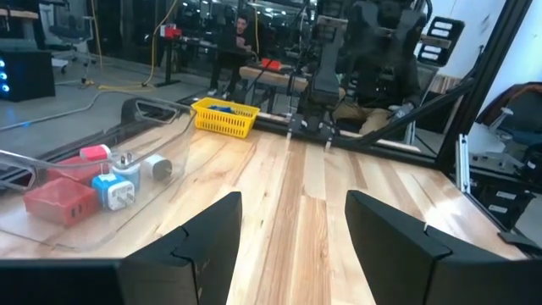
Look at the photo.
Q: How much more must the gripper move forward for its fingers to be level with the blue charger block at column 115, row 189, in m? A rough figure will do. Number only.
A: 0.20
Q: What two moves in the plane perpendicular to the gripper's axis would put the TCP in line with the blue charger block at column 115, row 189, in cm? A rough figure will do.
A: 21 to the left and 10 down
